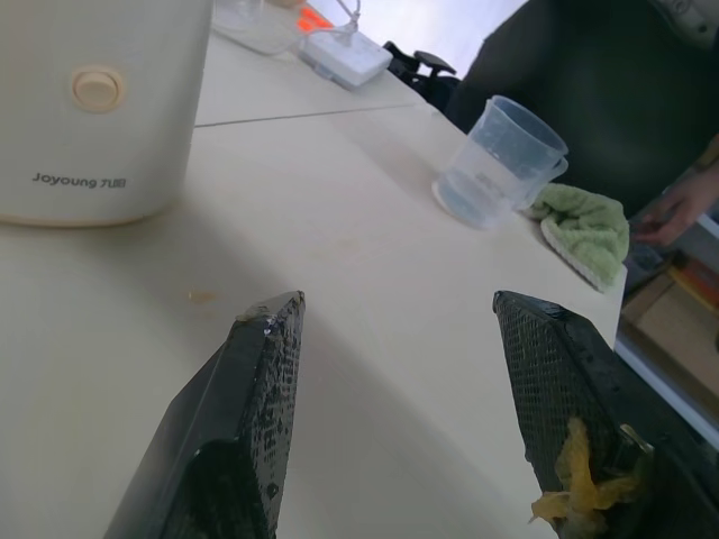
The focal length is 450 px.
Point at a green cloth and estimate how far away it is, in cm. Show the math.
Location: (585, 227)
Opposite edges: (561, 255), (611, 199)
Apparent size = √((611 − 561)² + (255 − 199)²) = 75 px
True size ≈ 8.7 cm
Depth = focal length × true size / apparent size = 450 × 8.7 / 75 = 52.2 cm
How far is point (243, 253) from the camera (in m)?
0.260
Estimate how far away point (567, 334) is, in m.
0.074
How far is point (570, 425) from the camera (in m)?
0.067
